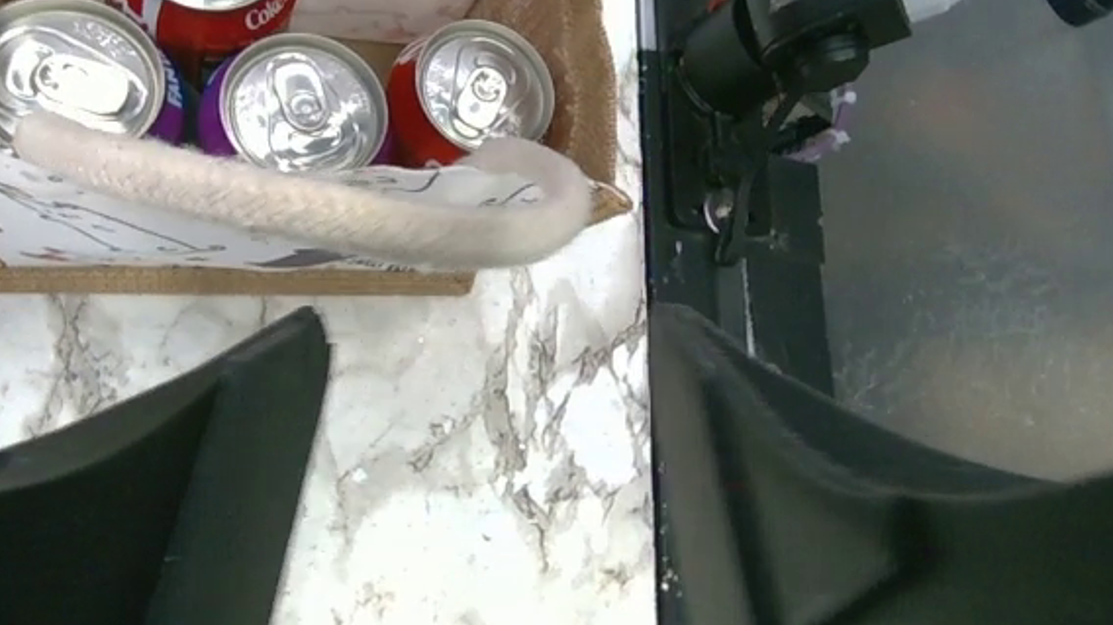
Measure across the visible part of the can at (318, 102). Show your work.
Physical size ≈ 5.9 cm
Opposite edges: (202, 102), (387, 102)
Apparent size = 387 - 202 = 185 px
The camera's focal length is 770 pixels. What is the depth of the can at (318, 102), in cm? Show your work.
Distance = focal length · physical size / apparent size = 770 · 5.9 / 185 = 24.6 cm
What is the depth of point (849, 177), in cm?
50.7
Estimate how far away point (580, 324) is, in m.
0.402
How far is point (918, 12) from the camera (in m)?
0.346
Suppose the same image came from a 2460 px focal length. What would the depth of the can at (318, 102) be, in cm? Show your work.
Distance = focal length · physical size / apparent size = 2460 · 5.9 / 185 = 78.5 cm
